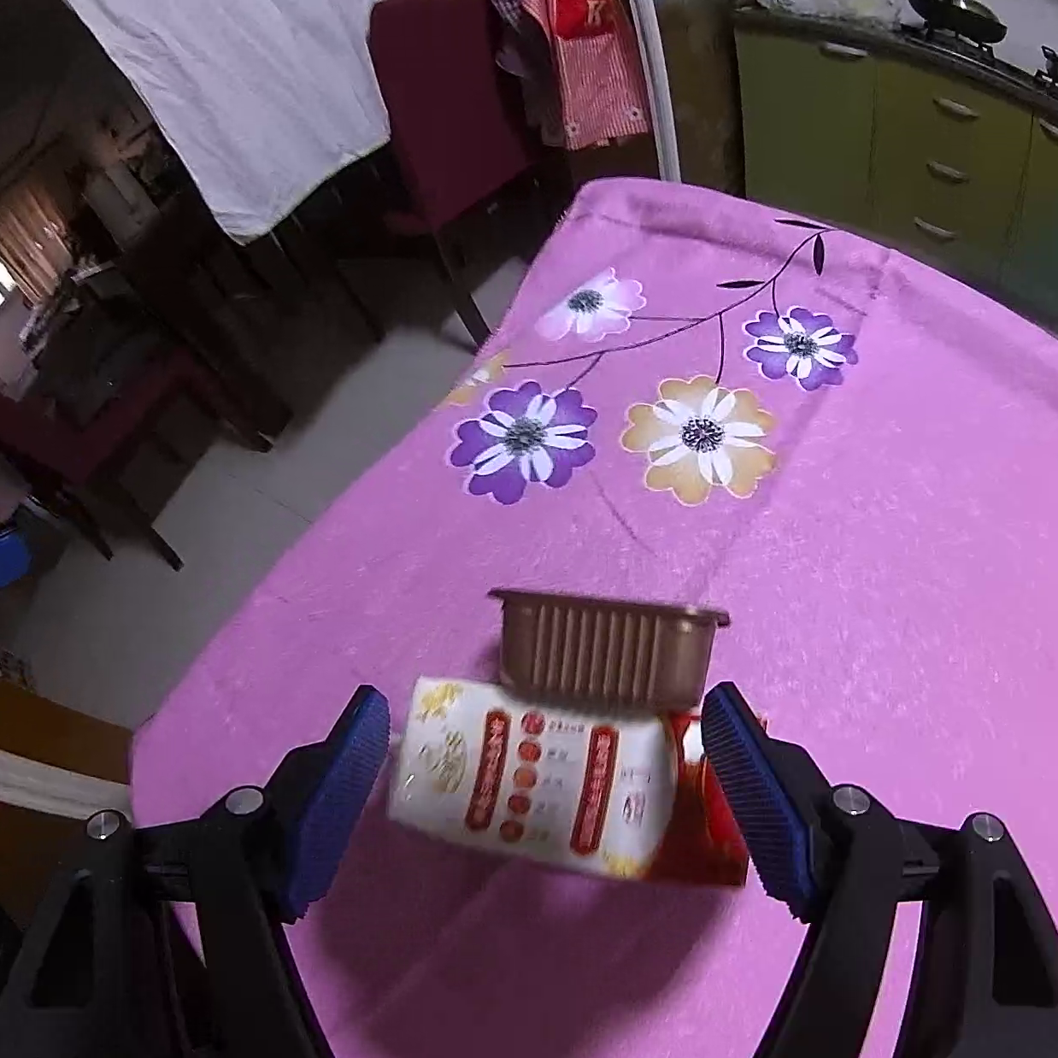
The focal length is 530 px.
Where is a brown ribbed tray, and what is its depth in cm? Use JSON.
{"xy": [602, 654], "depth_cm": 13.6}
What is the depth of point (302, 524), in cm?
126.4
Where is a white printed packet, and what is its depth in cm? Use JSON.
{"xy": [533, 782], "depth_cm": 15.0}
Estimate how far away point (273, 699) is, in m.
0.222
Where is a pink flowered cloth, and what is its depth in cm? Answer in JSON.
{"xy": [926, 555], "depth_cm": 17.7}
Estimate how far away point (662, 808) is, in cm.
13.6
